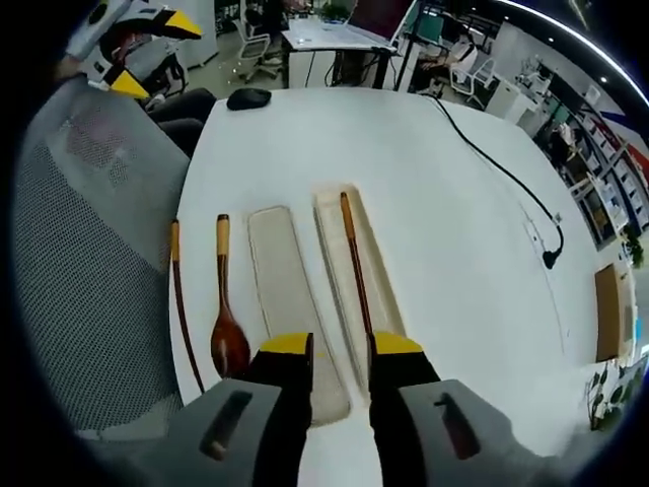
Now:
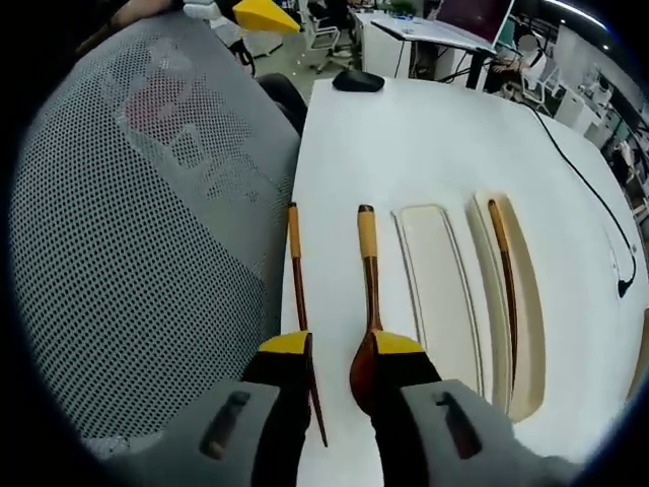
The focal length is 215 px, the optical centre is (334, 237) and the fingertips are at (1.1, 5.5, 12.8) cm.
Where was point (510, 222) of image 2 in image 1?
[359, 211]
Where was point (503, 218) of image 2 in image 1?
[352, 208]
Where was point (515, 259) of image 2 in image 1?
[365, 243]
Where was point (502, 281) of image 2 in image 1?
[348, 265]
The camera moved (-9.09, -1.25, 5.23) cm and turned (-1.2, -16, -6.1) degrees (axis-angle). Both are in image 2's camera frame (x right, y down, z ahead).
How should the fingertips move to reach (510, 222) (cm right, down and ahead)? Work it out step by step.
Match in image 1: (359, 211)
Lens distortion: too large to triangulate
Estimated depth ≈ 17.4 cm
Right of the camera ≈ 18.9 cm
Down from the camera ≈ -1.6 cm
Offset = (right, down, depth) - fingertips = (18.9, -1.6, 17.4) - (1.1, 5.5, 12.8) = (17.8, -7.1, 4.6) cm
Between the fingers? no
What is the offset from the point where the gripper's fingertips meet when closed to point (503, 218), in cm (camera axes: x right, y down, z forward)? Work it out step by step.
Match in image 1: (352, 208)
Lens distortion: too large to triangulate
Estimated depth ≈ 18.2 cm
Right of the camera ≈ 18.5 cm
Down from the camera ≈ -2.1 cm
Offset = (right, down, depth) - fingertips = (18.5, -2.1, 18.2) - (1.1, 5.5, 12.8) = (17.4, -7.6, 5.4) cm
Between the fingers? no
